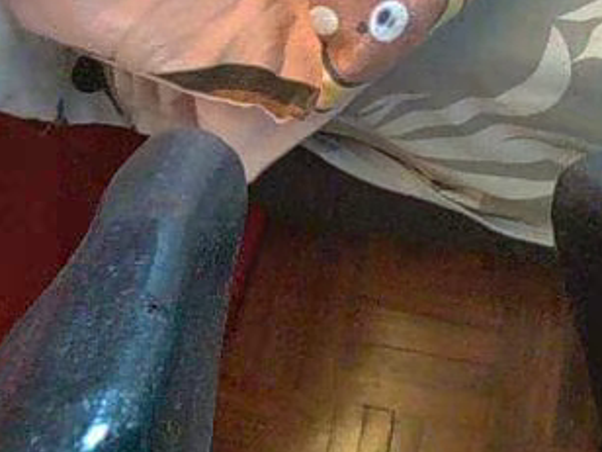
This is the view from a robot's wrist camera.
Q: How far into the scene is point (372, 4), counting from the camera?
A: 22.5 cm.
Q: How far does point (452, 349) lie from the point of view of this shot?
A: 65.0 cm.
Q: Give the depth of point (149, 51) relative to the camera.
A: 27.4 cm.
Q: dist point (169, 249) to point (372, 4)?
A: 17.0 cm.
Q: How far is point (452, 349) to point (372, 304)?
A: 7.6 cm.
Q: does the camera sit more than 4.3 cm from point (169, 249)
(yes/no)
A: Yes.
